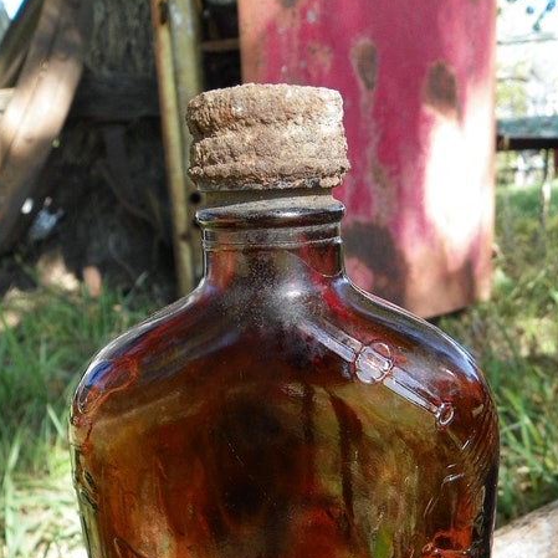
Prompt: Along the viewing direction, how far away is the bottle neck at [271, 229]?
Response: The photo places the bottle neck at [271, 229] at a depth of 27.5 cm.

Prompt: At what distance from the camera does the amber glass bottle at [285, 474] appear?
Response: The scene depth at the amber glass bottle at [285, 474] is 27.9 cm.

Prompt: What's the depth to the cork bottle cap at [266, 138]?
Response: The camera sees the cork bottle cap at [266, 138] at a depth of 26.2 cm.

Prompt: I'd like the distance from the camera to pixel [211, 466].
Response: The photo places pixel [211, 466] at a depth of 27.9 cm.

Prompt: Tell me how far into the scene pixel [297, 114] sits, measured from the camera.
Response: Pixel [297, 114] is at a depth of 26.2 cm.

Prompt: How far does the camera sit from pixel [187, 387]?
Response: Pixel [187, 387] sits 27.9 cm from the camera.

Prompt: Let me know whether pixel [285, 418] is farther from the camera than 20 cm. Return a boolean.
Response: True

